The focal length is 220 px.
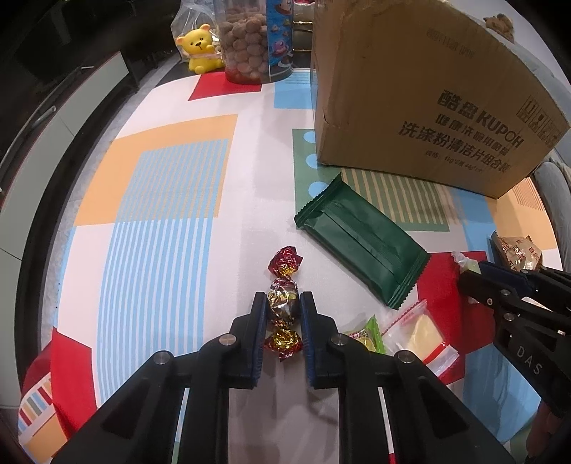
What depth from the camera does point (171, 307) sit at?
0.427 feet

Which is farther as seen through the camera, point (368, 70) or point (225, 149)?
point (225, 149)

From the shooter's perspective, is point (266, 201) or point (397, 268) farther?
point (266, 201)

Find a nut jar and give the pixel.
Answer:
(243, 46)

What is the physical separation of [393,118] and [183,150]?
0.183 meters

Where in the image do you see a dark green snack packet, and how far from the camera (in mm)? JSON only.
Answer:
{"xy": [360, 246], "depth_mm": 136}

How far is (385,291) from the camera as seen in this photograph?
12.7 cm

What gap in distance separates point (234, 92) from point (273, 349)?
10.85 inches

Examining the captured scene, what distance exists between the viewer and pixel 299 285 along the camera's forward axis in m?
0.136

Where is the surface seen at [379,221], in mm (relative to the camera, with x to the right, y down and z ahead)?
(67, -14, 142)

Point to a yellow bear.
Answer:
(200, 50)

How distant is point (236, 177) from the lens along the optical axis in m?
0.168

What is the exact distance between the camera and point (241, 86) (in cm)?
22.8

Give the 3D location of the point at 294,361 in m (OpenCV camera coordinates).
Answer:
(0.007, 0.071, 0.118)

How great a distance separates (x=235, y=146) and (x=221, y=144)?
0.050 feet

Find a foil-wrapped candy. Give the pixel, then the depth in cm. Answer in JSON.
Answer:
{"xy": [284, 303], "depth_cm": 11.1}

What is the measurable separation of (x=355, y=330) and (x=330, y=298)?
27 millimetres

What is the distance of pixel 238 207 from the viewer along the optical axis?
0.517 feet

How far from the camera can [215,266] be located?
141mm

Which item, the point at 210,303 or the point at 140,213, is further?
the point at 140,213

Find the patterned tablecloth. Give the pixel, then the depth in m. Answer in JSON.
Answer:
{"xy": [171, 186], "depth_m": 0.167}

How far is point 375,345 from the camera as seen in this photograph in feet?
0.356
